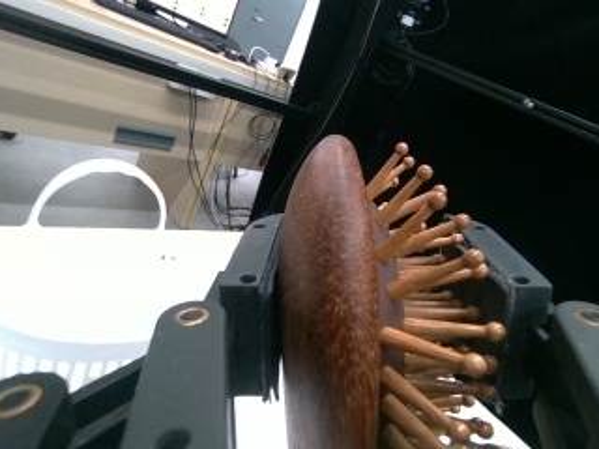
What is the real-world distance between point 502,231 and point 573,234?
193mm

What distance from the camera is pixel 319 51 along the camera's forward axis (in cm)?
137.7

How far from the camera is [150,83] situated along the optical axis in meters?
1.383

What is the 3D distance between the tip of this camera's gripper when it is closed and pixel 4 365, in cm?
21.8

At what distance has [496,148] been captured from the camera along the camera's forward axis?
1.191 meters

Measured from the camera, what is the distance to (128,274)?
0.327 metres

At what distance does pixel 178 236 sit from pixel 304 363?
51.6 centimetres

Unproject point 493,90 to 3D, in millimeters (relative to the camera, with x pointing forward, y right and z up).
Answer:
(1136, 559, 386)

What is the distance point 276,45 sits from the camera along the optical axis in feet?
14.817

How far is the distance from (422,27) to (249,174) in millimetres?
1030

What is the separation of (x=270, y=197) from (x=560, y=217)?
0.983 m

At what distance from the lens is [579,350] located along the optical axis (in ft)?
0.203

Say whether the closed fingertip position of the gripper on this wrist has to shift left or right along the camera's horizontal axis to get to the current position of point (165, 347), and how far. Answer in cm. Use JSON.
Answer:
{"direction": "left", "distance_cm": 3.8}

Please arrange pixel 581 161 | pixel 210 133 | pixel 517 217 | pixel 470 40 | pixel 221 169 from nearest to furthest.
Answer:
pixel 581 161 → pixel 517 217 → pixel 470 40 → pixel 210 133 → pixel 221 169

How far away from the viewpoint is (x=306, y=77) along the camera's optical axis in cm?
140.9

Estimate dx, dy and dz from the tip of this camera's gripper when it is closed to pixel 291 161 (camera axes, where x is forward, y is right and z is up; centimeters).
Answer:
(142.1, -4.5, 24.3)

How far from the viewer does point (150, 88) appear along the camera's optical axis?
4.577 ft

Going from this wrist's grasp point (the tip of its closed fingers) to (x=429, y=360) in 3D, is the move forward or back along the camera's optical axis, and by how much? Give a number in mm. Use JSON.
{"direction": "back", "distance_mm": 27}

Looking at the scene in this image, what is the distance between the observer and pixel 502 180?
1181 mm

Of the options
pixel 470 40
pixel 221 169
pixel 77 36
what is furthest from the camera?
pixel 221 169

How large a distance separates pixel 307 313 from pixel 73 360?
0.673ft

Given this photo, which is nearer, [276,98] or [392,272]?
[392,272]

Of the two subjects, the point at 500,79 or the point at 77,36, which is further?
the point at 500,79

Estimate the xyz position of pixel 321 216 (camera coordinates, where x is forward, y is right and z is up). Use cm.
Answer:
(8.1, 0.4, 0.2)

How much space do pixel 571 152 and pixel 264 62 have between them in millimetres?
1254

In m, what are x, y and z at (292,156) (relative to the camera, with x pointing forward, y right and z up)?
(1.524, -0.022, 0.255)
